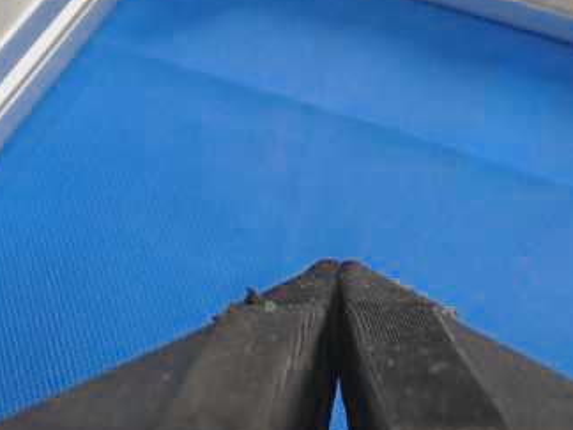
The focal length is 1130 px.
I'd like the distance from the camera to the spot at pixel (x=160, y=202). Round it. around 29 centimetres
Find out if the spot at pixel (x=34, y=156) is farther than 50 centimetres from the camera no
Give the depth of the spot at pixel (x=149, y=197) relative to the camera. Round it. around 29 centimetres
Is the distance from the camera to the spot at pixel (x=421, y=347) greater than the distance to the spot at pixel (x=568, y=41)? no
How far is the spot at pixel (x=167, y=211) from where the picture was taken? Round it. around 28 centimetres
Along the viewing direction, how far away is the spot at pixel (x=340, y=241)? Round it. around 28 centimetres
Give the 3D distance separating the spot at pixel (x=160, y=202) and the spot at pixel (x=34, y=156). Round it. around 4 centimetres
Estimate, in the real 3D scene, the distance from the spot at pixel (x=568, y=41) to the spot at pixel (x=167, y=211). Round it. around 13 centimetres
